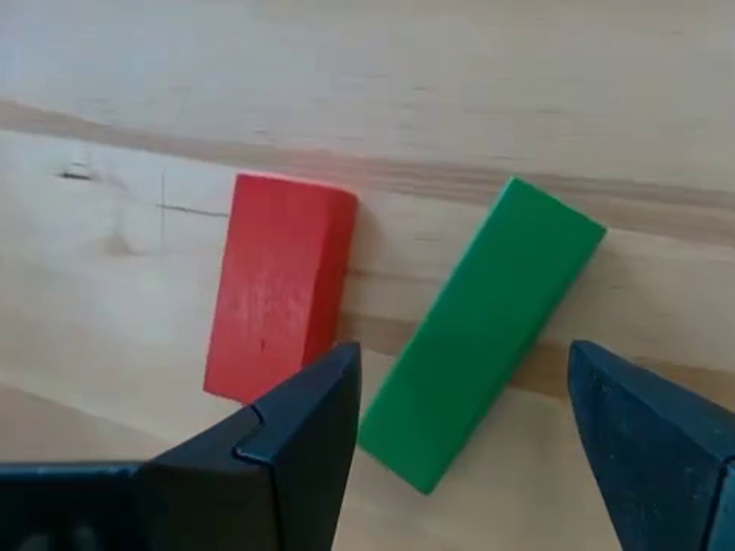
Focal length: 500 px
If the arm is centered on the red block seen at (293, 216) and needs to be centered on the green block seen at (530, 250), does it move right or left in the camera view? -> right
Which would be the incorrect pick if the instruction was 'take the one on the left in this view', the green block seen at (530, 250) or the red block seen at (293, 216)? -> the green block
